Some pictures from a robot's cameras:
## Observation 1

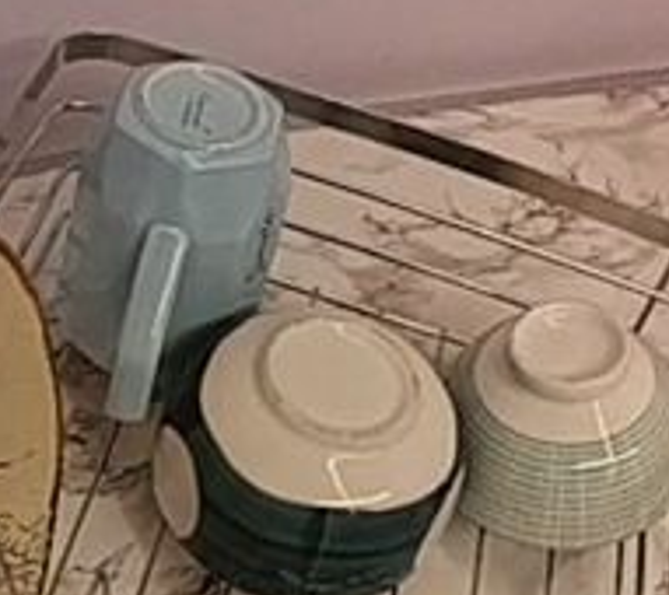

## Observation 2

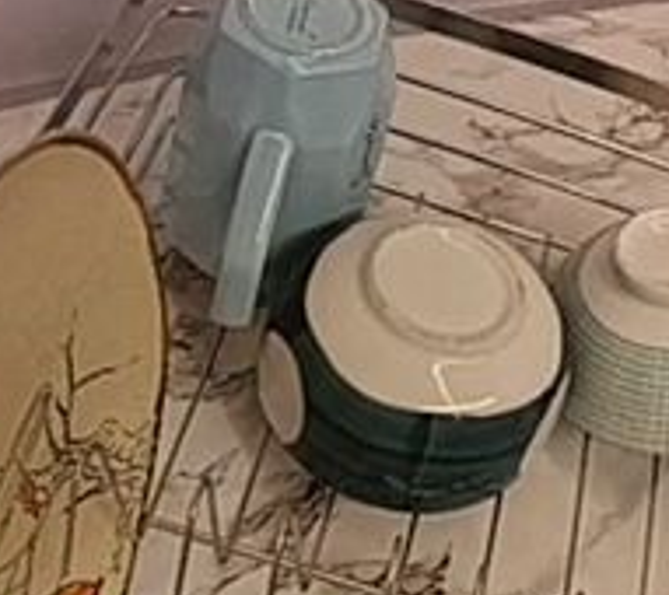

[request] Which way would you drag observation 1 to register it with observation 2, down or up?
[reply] up
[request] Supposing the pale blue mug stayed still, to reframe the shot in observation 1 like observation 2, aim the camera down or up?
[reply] down
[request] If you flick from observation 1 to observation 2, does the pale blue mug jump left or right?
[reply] right
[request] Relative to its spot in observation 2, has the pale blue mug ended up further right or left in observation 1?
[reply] left
